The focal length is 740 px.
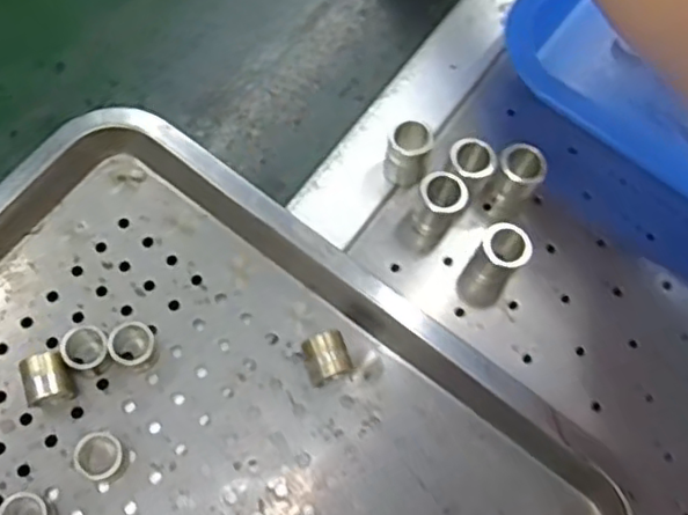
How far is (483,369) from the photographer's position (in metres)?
0.347

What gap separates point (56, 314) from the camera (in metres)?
0.351

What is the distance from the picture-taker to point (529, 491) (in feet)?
1.134

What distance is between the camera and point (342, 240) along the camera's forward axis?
1.249 feet

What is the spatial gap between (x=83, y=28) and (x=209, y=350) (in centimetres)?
21.6

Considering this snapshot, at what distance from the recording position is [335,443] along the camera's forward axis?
1.128 ft

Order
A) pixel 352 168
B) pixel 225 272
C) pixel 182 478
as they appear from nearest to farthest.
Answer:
pixel 182 478
pixel 225 272
pixel 352 168

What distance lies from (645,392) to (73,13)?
380 millimetres

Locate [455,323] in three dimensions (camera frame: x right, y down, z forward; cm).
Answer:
(5.6, 3.3, 37.3)

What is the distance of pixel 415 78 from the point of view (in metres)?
0.434

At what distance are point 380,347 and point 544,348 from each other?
3.29 inches

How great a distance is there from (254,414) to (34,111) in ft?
0.700

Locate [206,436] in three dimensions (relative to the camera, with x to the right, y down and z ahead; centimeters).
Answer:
(-6.4, 8.3, 34.0)

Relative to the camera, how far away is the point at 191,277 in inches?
14.36

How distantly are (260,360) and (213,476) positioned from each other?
0.188ft

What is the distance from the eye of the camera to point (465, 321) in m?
0.375

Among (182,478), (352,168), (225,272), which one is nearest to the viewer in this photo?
(182,478)

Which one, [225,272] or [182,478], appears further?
[225,272]

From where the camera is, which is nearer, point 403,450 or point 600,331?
point 403,450

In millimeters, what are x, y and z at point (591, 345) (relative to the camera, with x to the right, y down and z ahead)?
(124, 44, 379)

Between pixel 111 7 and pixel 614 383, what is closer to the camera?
pixel 614 383

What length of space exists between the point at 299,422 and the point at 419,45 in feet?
0.777

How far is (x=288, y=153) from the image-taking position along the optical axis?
0.409 metres
